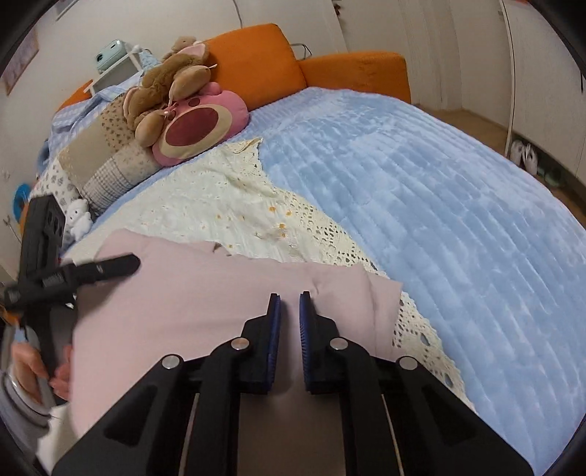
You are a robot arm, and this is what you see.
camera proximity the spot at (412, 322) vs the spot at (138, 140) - the spot at (412, 322)
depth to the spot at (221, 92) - 595mm
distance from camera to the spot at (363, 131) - 282mm
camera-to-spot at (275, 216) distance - 207mm
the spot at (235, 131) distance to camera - 627mm
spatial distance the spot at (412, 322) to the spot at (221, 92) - 791mm
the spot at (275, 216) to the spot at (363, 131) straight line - 192mm
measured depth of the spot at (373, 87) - 437mm
